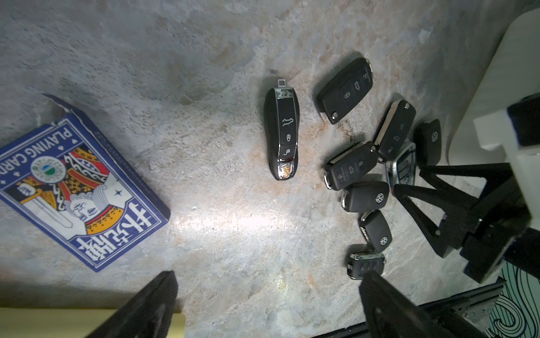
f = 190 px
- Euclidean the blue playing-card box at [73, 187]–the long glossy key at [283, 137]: 0.147 meters.
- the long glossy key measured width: 0.028 meters.
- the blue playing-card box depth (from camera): 0.118 meters.
